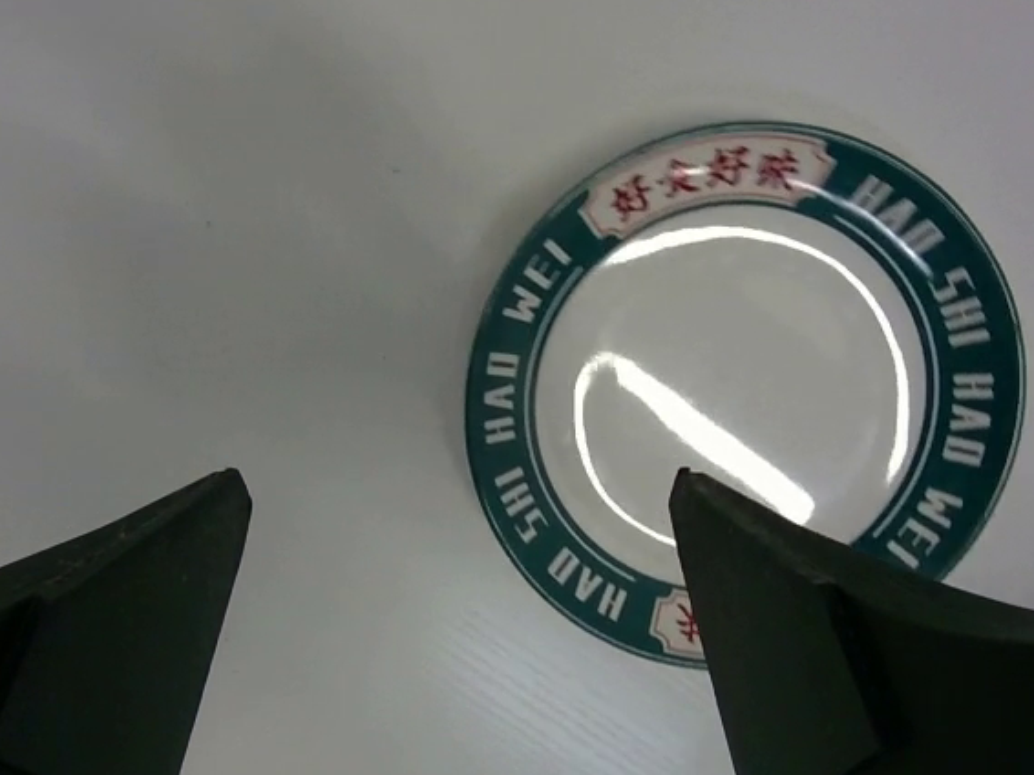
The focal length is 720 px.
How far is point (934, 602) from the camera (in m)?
0.078
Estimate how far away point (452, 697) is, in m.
0.266
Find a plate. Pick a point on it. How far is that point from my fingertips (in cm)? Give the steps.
Where the fingertips would meet: at (454, 486), depth ≈ 14.9 cm
Plate: at (759, 304), depth ≈ 23.9 cm
Ahead = object depth - fingertip depth = 23.9 - 14.9 = 9.0 cm
Right of the fingertips ≈ 9.8 cm
Down from the fingertips ≈ -5.0 cm
Straight-line distance = √(ahead² + right² + down²) = √(9.0² + 9.8² + (-5.0)²) = 14.2 cm
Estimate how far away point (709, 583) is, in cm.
12.4
